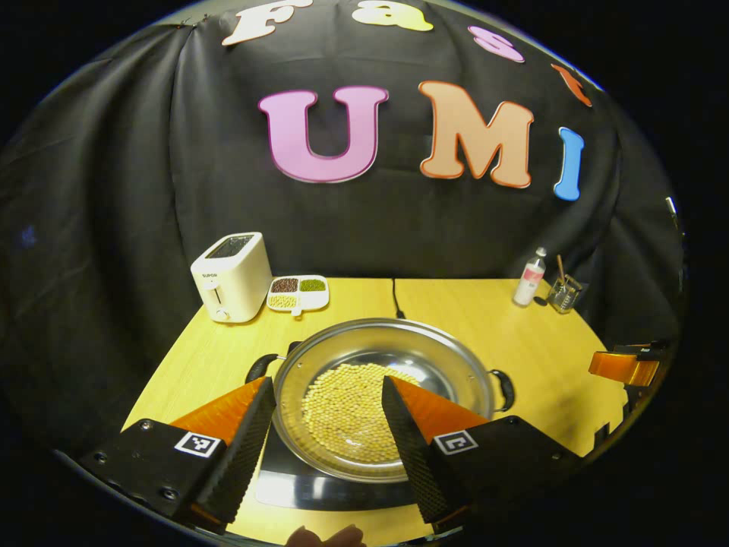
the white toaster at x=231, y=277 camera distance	42cm.
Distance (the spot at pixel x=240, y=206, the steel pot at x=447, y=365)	64cm.
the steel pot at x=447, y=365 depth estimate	34cm.
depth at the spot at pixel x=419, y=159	53cm.
